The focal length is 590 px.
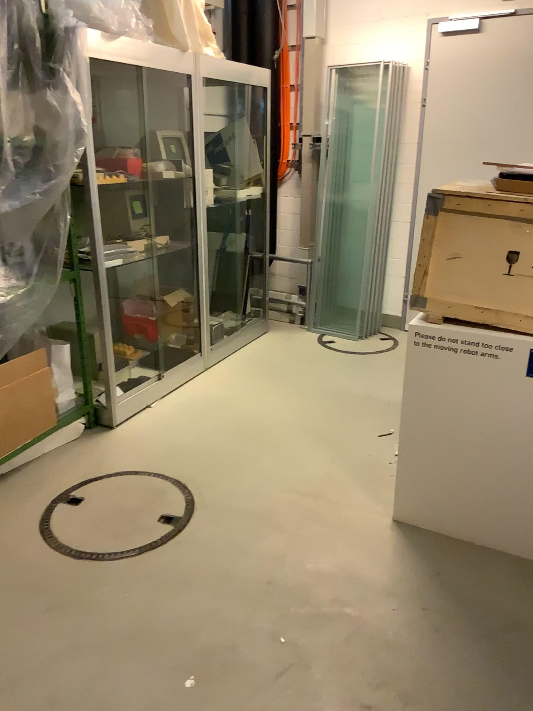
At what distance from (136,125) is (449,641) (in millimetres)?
3793

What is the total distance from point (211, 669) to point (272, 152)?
3768 mm

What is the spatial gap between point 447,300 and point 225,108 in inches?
101

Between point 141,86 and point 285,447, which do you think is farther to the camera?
point 141,86

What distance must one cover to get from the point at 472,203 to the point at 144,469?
190 centimetres

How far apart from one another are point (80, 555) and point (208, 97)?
9.54ft

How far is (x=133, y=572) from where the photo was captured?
7.24 ft

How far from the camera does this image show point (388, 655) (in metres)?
1.85

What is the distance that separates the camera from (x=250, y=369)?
163 inches

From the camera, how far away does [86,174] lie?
289cm

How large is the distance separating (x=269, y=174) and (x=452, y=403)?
2.90 metres

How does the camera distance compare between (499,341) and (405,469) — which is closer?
(499,341)

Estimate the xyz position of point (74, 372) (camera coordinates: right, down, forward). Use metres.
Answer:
(-1.03, 0.13, 3.19)

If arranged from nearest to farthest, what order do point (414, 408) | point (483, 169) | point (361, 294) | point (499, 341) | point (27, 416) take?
point (499, 341), point (414, 408), point (27, 416), point (483, 169), point (361, 294)

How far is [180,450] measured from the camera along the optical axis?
10.1ft

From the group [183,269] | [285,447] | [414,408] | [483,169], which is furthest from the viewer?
[483,169]

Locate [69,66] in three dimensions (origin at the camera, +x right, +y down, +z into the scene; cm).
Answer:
(-89, -128, 268)

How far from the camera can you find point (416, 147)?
4.56m

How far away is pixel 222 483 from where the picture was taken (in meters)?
2.80

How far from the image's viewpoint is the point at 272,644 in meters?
1.88

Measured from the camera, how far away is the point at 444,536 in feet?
7.86

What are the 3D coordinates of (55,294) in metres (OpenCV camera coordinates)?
(-1.03, -0.26, 2.89)

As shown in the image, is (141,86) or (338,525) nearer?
(338,525)
